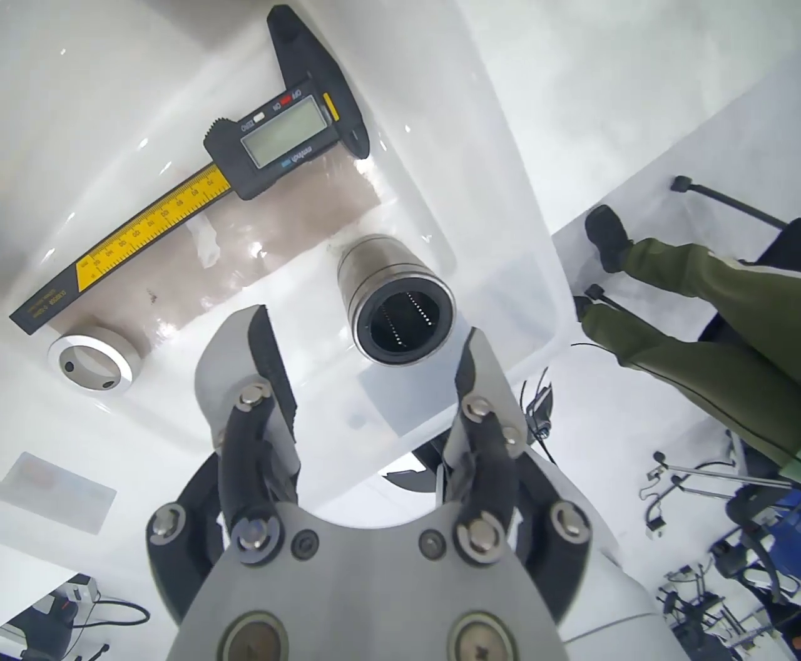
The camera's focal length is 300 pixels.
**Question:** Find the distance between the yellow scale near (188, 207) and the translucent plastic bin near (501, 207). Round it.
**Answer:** Approx. 7 in

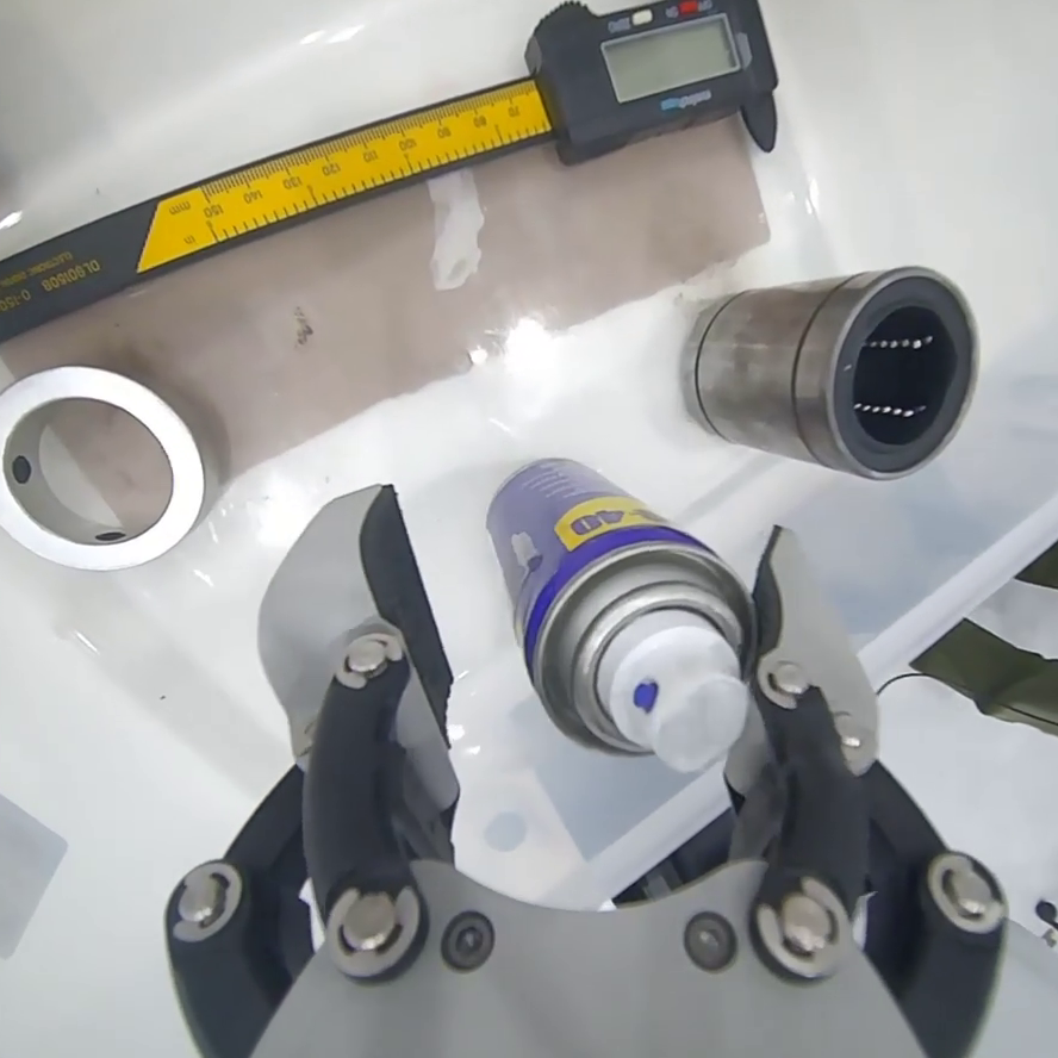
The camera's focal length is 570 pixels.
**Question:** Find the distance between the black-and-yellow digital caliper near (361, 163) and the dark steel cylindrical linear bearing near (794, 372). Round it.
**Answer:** Approx. 5 in

